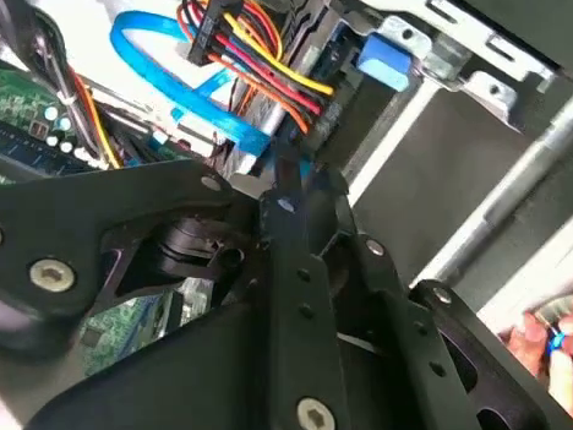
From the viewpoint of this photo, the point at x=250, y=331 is 8 centimeters away.
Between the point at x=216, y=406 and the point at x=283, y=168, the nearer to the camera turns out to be the point at x=216, y=406.
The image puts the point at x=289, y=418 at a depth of 6 centimeters.
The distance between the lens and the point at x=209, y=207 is 11 centimeters.
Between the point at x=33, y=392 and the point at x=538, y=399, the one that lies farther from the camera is the point at x=538, y=399.
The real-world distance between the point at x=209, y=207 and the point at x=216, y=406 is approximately 5 centimeters.
